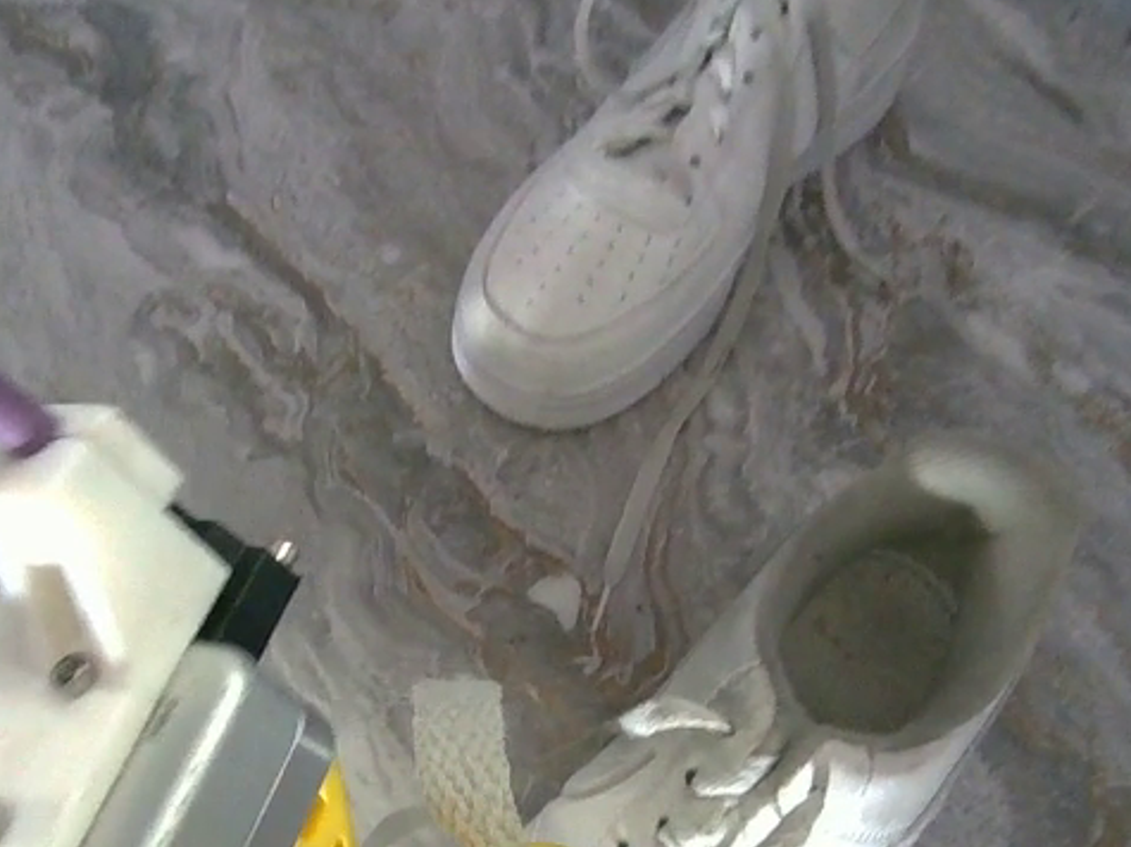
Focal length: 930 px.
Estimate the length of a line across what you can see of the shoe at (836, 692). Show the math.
Real size ~ 7.0 cm
Opposite edges: (733, 605), (947, 786)
Size in pixels = sqrt((947 - 733)**2 + (786 - 605)**2) = 280 px
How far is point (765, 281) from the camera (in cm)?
40.4
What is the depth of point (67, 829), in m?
0.11
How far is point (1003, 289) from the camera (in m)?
0.40
